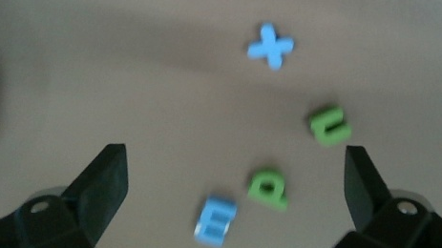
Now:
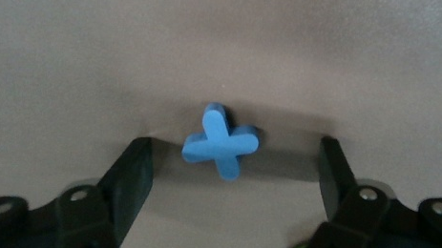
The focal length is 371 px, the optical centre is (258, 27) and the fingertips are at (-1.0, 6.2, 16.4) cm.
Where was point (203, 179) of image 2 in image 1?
[256, 73]
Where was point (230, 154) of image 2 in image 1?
[276, 54]
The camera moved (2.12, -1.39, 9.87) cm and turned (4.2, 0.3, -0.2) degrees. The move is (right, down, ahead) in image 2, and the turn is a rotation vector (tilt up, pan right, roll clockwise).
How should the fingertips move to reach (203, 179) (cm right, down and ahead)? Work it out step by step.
In image 1: (256, 73)
Lens distortion: small
With the camera's turn undone = (256, 73) rotated by (-4.2, -0.3, 0.2) degrees = (254, 101)
Disparity in y = 101 - 179 = -78 px
Pixels from centre = 101 - 27 = 74 px
Depth = (focal length * move down - pixels from centre * move ahead) / disparity = (371 * (-1.39) - 74 * 9.87) / (-78) = (-515.69 - 730.38) / (-78) = -1246.07 / (-78) = 16.0 cm
Right of the camera = (x - centre x) * depth / focal length = (203 - 258) * 16.0 / 371 = -2.4 cm
Down from the camera = (y - centre y) * depth / focal length = (179 - 27) * 16.0 / 371 = 6.6 cm
From the fingertips = (right, down, depth) - fingertips = (-2.4, 6.6, 16.0) - (-1.0, 6.2, 16.4) = (-1.4, 0.4, -0.4) cm
Between the fingers? yes
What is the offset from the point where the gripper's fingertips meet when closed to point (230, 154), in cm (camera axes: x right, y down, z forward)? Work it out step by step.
In image 1: (276, 54)
Lens distortion: small
With the camera's turn undone = (276, 54) rotated by (-4.2, -0.3, 0.2) degrees = (274, 82)
Disparity in y = 82 - 154 = -72 px
Pixels from centre = 82 - 27 = 55 px
Depth = (focal length * move down - pixels from centre * move ahead) / disparity = (371 * (-1.39) - 55 * 9.87) / (-72) = (-515.69 - 542.85) / (-72) = -1058.54 / (-72) = 14.7 cm
Right of the camera = (x - centre x) * depth / focal length = (230 - 258) * 14.7 / 371 = -1.1 cm
Down from the camera = (y - centre y) * depth / focal length = (154 - 27) * 14.7 / 371 = 5.0 cm
From the fingertips = (right, down, depth) - fingertips = (-1.1, 5.0, 14.7) - (-1.0, 6.2, 16.4) = (-0.1, -1.2, -1.7) cm
Between the fingers? maybe
